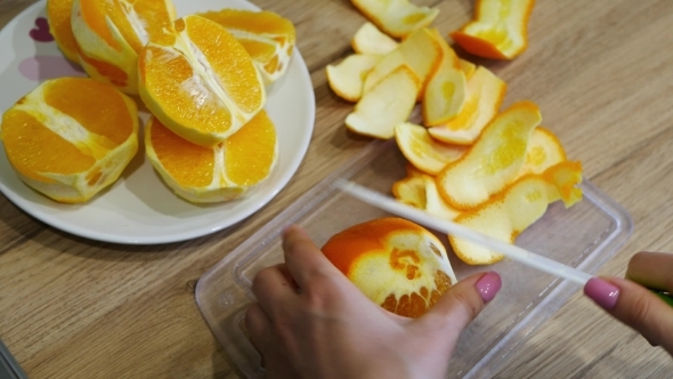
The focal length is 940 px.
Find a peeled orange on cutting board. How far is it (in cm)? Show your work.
Position in the image: (394, 264)
Opposite edges: (331, 238), (448, 288)
Span in the image = √((448 − 331)² + (288 − 238)²) = 127 px
True span ≈ 7.2 cm
Depth = focal length × true span / span in the image = 940 × 7.2 / 127 = 53.3 cm
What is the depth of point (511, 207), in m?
0.617
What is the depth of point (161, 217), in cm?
60.2
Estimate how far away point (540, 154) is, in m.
0.642
